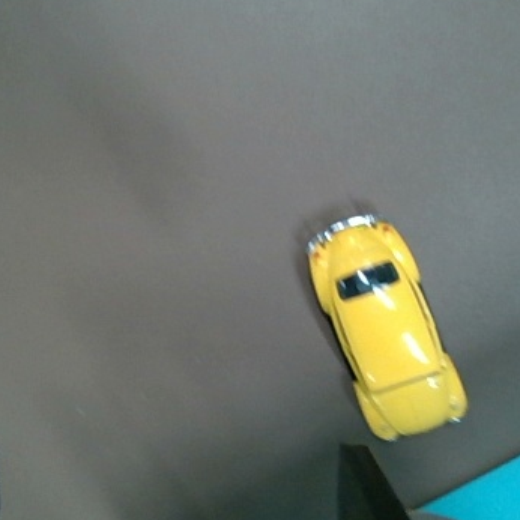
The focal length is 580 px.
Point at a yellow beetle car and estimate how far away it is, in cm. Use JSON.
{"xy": [409, 391], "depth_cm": 26.2}
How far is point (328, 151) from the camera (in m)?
0.268
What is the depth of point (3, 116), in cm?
28.2
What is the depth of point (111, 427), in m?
0.310
